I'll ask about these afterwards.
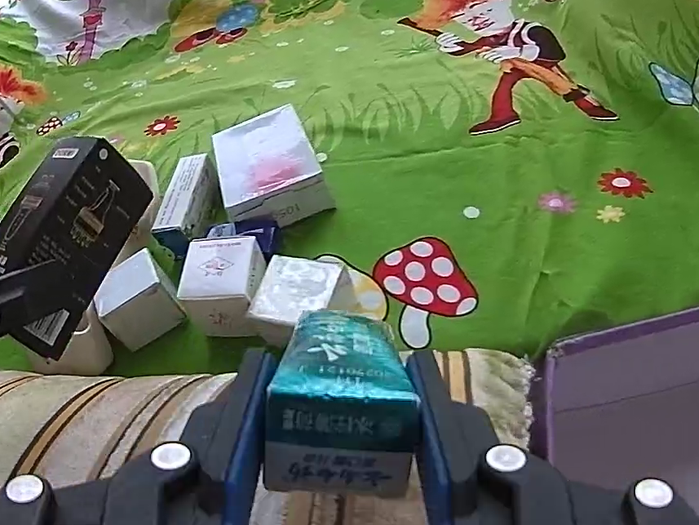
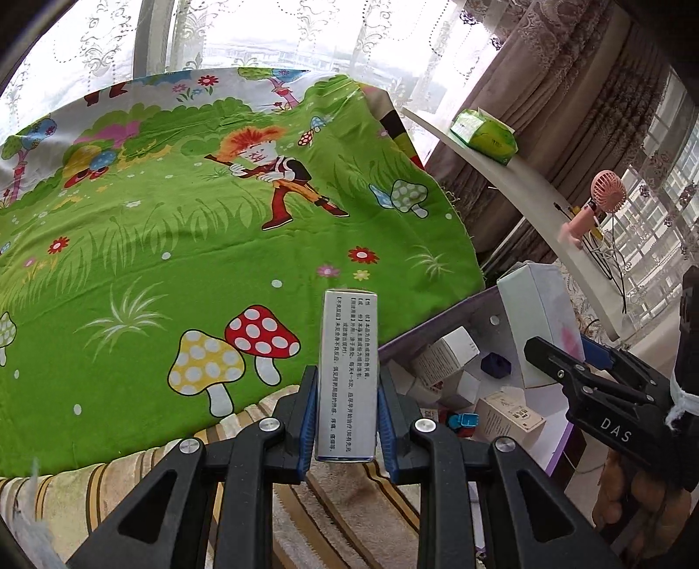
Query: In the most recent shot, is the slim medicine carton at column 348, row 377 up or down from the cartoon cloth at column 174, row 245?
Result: Down
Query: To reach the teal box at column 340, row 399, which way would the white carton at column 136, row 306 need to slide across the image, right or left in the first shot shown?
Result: Right
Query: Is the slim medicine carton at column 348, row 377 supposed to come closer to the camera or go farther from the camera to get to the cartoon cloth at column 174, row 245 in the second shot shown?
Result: Farther
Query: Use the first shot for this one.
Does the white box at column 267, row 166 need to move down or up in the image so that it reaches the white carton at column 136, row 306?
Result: Down
